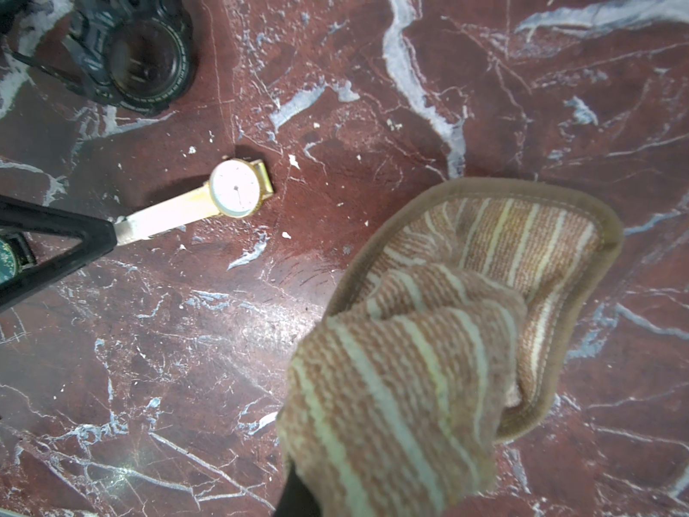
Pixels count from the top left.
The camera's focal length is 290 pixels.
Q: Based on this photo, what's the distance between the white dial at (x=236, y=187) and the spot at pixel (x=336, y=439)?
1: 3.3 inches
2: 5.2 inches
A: 2
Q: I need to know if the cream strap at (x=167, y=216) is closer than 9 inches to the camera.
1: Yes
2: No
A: 1
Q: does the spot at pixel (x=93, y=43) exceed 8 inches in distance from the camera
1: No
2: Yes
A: 1
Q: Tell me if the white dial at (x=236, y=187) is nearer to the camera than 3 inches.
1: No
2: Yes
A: 1
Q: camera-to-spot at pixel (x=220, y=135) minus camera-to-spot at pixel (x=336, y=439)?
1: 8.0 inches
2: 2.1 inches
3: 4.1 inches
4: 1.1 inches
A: 3
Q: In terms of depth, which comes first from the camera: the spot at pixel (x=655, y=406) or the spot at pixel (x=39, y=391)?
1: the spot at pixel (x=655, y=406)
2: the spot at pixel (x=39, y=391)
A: 1
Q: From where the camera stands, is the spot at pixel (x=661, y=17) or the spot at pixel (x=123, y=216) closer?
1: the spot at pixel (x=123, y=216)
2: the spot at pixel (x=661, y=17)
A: 2
